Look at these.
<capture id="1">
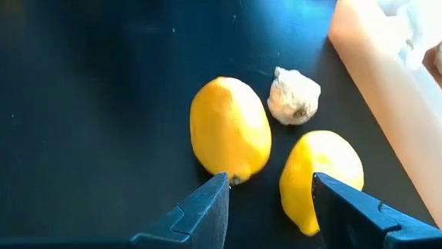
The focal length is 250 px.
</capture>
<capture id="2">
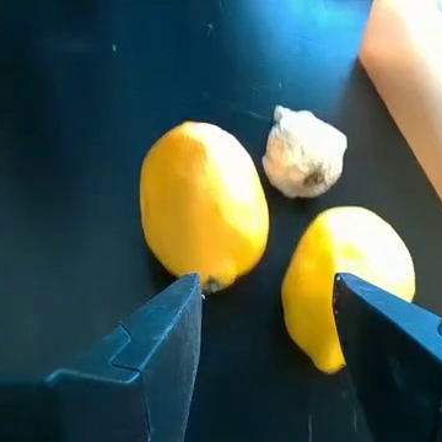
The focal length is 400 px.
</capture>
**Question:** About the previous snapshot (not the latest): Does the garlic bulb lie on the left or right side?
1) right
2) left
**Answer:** 1

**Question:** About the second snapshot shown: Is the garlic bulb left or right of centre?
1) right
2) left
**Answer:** 1

